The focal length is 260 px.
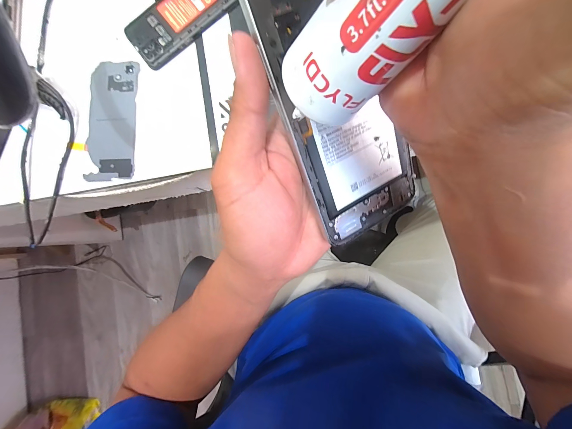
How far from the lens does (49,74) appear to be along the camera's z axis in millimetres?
350

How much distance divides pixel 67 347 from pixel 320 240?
5.511 feet

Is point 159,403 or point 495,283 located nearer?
point 495,283

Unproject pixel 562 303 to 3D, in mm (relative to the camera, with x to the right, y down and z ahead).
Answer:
(146, 47, 136)

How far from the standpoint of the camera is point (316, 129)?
13.9 cm

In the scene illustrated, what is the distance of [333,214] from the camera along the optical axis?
0.16 m

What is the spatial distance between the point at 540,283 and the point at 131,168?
0.39 m

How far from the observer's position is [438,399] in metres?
0.20

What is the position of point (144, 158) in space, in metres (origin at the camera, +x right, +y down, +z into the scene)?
(-0.187, -0.075, 0.342)

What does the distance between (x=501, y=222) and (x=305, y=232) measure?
9.8 cm

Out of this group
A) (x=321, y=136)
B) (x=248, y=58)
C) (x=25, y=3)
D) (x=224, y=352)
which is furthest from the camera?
(x=25, y=3)

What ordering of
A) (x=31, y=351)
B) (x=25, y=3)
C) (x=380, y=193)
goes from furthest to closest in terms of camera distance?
(x=31, y=351) > (x=25, y=3) > (x=380, y=193)

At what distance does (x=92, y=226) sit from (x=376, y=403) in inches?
46.49

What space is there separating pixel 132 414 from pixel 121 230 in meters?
1.10

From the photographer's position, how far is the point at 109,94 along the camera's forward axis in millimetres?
339

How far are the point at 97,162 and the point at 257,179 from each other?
0.31 meters

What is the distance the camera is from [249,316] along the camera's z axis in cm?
20.4

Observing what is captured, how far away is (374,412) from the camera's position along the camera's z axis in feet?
0.62

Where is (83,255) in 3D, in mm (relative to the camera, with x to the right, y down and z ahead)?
(-915, 186, 1164)

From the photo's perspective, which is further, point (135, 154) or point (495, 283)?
point (135, 154)

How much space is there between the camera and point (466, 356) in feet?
1.29

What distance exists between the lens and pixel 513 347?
0.20 metres
